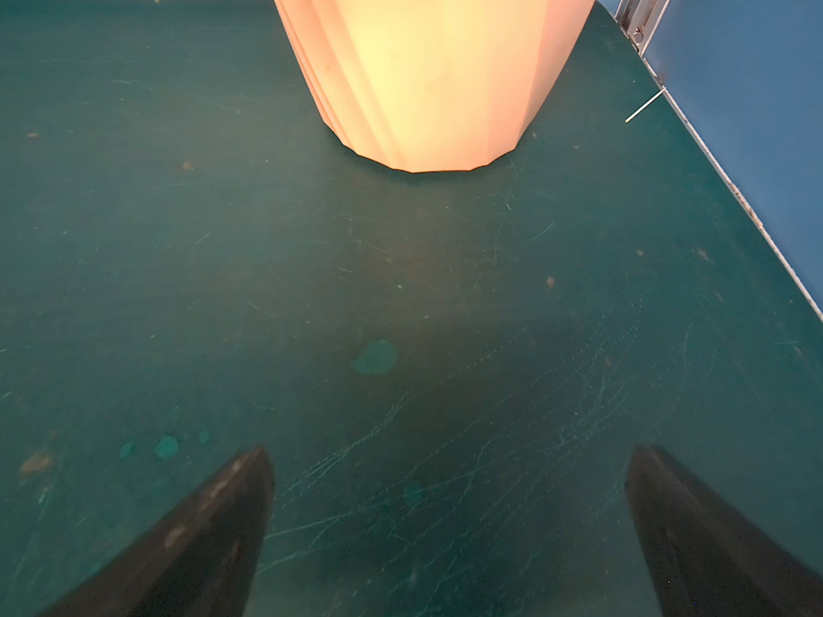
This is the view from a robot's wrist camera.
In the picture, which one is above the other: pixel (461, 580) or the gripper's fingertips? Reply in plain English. The gripper's fingertips appear above pixel (461, 580) in the picture.
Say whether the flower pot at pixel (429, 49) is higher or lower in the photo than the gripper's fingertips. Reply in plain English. The flower pot at pixel (429, 49) is higher in the photo.
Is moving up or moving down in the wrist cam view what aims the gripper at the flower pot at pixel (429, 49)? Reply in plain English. Up in the wrist-cam view.
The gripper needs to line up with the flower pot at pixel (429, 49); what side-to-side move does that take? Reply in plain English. Roughly 0.8 centimeters left.
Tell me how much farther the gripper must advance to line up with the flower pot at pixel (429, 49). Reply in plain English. Around 12.6 centimeters forward.
